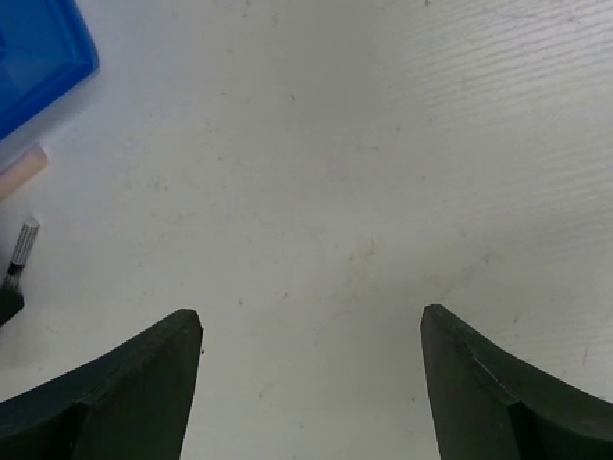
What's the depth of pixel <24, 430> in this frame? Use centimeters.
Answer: 7.0
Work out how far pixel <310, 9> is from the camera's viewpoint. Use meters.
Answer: 0.300
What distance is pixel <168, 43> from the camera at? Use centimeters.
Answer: 33.6
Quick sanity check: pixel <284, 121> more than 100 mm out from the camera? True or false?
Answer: True.
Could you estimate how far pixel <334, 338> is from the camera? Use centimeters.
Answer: 32.5
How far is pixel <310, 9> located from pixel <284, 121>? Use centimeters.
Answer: 6.2
